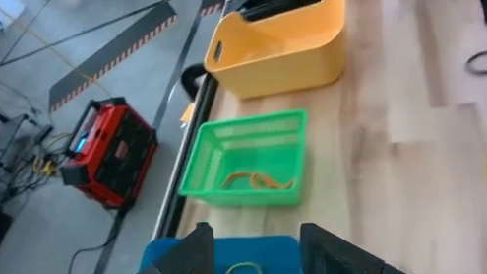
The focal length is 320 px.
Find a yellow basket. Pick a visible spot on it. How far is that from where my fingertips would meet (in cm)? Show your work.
Where the fingertips would meet: at (258, 236), depth ≈ 11.0 cm
Yellow basket: at (277, 62), depth ≈ 42.3 cm
Ahead = object depth − fingertip depth = 42.3 − 11.0 = 31.3 cm
Right of the fingertips ≈ 5.5 cm
Down from the fingertips ≈ -17.5 cm
Straight-line distance = √(ahead² + right² + down²) = √(31.3² + 5.5² + (-17.5)²) = 36.3 cm
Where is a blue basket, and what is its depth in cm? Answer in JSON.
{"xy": [273, 251], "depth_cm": 32.7}
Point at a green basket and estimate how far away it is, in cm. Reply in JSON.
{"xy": [251, 144], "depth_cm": 44.6}
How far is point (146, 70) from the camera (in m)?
2.479
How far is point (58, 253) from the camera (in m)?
1.855
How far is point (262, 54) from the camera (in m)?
0.552
